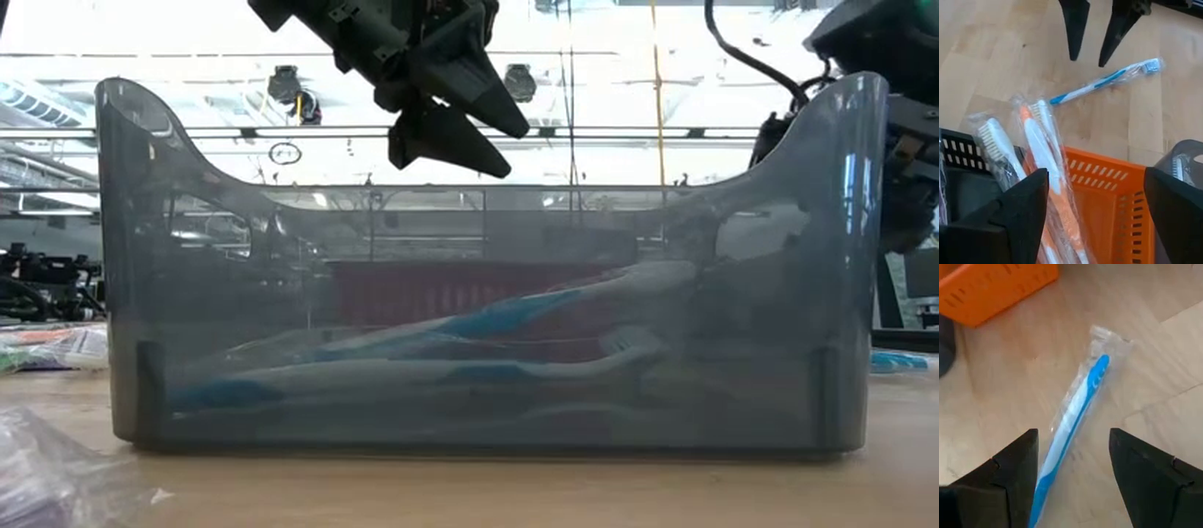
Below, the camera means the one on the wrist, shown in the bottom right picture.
**distance gripper fingertips→the orange basket located at (979, 285)? Roughly is fine.**
126 millimetres

**Is the closest approach of the TCP's axis to the blue toothbrush located at (1072, 422) within 20 millimetres?**
yes

**How far does the camera sit from the blue toothbrush located at (1072, 422)? Roughly is fine.**
142 millimetres

